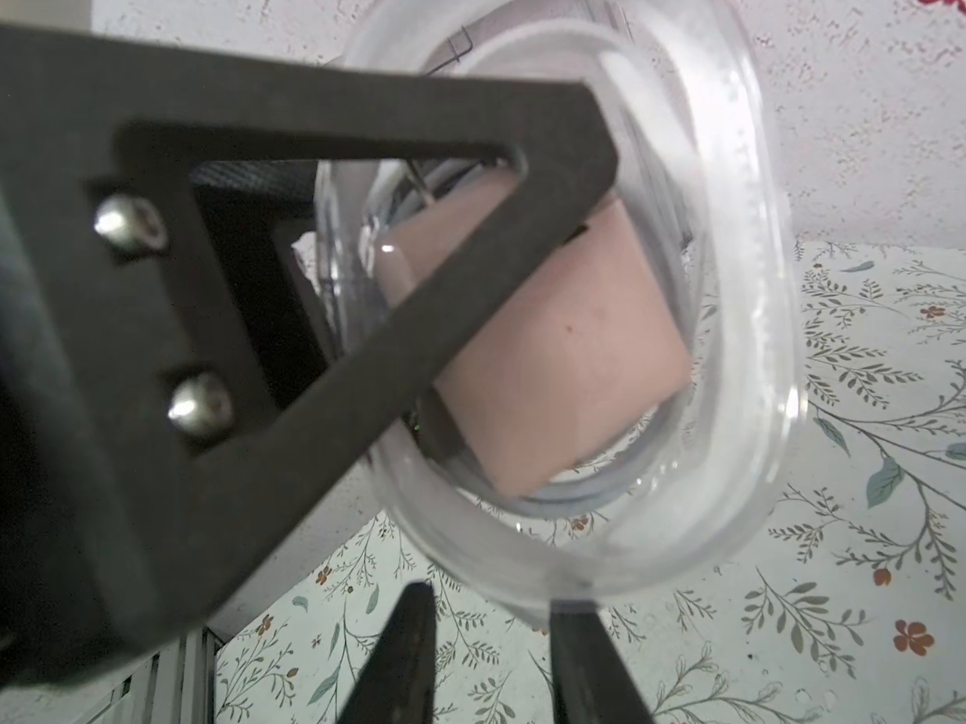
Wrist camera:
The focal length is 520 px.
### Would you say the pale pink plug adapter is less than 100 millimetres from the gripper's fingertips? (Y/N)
Y

